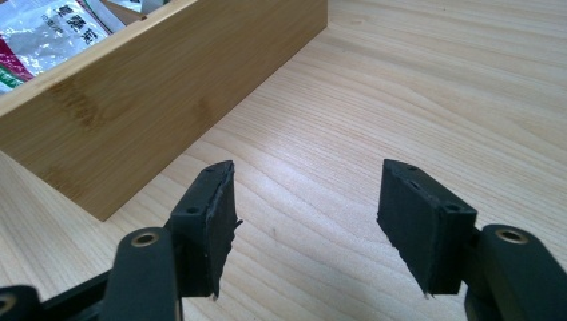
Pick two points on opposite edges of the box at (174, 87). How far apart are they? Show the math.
Real span ≈ 7.3 cm
Edge pixels: (123, 29), (209, 127)
Span in the image = √((209 - 123)² + (127 - 29)²) = 130 px
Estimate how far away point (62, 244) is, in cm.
15.4
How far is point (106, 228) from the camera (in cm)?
15.7
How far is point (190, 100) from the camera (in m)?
0.171
